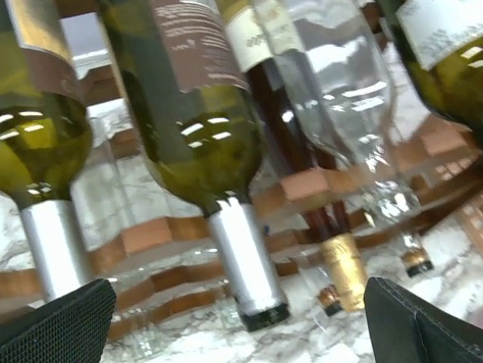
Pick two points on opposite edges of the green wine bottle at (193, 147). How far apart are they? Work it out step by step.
Real size ≈ 6.8 cm
Edge pixels: (148, 164), (260, 124)
Size in the image = √((260 - 148)² + (164 - 124)²) = 119 px
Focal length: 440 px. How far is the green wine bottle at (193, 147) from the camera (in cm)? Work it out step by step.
Depth = focal length · real size / size in the image = 440 · 6.8 / 119 = 25.1 cm
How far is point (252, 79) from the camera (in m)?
0.379
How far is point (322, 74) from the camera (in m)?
0.267
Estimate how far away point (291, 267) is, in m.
0.487
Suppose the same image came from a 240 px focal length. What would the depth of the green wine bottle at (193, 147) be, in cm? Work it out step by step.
Depth = focal length · real size / size in the image = 240 · 6.8 / 119 = 13.7 cm
